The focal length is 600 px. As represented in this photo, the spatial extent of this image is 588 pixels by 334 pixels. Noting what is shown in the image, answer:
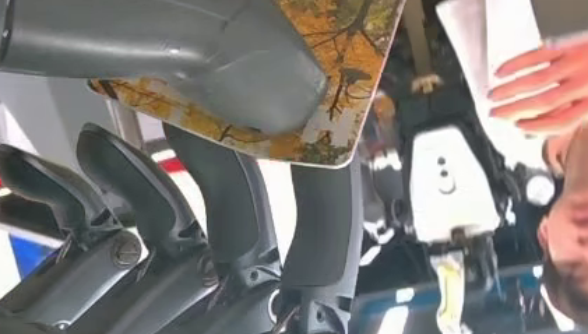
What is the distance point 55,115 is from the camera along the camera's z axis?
4.316ft

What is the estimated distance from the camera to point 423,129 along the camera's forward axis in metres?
2.071

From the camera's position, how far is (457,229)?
2.098 m

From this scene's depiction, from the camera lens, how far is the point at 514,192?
2.188 m

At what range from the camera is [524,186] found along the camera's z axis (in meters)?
2.097

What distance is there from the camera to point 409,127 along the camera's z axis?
2.093m

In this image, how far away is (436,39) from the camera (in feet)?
7.245

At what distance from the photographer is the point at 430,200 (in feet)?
6.833

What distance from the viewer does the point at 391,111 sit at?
2182 mm
